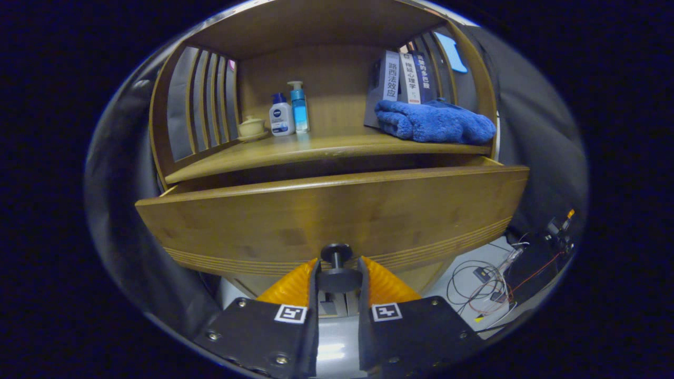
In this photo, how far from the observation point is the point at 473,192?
0.13 metres

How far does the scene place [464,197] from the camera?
13.2 centimetres

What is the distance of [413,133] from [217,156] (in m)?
0.32

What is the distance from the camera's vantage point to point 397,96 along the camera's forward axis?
1.045 ft

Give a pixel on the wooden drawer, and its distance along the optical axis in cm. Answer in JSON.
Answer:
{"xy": [331, 216], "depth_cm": 12.5}

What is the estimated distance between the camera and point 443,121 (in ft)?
0.56

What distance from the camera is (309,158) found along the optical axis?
0.593ft

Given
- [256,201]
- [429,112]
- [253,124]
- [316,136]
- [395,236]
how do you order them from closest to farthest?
[256,201] → [395,236] → [429,112] → [316,136] → [253,124]

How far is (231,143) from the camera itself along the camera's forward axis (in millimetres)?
378

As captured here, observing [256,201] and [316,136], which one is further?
[316,136]

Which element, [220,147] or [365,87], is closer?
[220,147]

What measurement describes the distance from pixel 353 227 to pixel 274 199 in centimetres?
6.4

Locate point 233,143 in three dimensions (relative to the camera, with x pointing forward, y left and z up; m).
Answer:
(0.387, 0.296, 0.167)

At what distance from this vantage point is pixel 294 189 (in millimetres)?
113

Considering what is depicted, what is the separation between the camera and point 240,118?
1.355ft

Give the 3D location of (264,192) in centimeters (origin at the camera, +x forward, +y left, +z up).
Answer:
(11.2, 5.3, 0.3)

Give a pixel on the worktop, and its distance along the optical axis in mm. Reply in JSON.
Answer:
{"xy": [295, 150], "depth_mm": 187}

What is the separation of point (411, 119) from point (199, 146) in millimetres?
386
